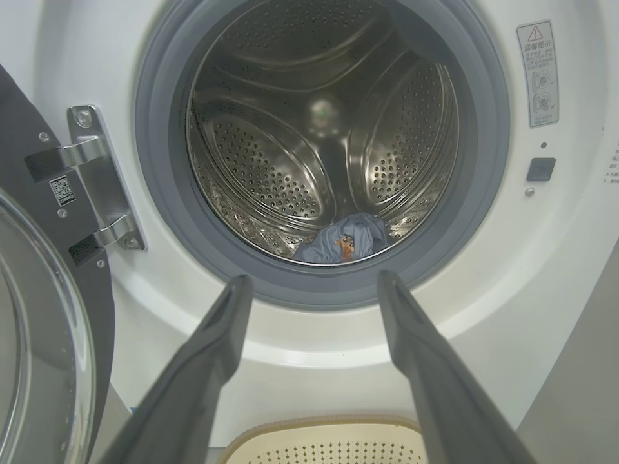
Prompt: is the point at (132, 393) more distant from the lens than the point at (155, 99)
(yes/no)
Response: Yes

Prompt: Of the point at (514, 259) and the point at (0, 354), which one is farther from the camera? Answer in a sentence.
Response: Between the point at (0, 354) and the point at (514, 259), the greater distance from the camera belongs to the point at (514, 259).

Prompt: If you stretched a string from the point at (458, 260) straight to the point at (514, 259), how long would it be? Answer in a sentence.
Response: A string stretched from the point at (458, 260) to the point at (514, 259) would measure 5.5 centimeters.

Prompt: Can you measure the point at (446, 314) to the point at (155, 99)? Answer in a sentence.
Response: The distance of the point at (446, 314) from the point at (155, 99) is about 35.5 centimeters.

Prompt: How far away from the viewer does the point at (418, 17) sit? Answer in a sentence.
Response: The range from the camera to the point at (418, 17) is 21.8 centimeters.

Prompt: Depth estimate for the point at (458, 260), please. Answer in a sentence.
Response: The point at (458, 260) lies at roughly 32.0 centimeters from the camera.

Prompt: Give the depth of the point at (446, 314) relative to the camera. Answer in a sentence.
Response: From the lens, the point at (446, 314) is about 34.9 centimeters away.

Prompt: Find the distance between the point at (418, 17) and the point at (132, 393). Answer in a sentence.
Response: Measured point to point, the point at (418, 17) and the point at (132, 393) are 52.4 centimeters apart.

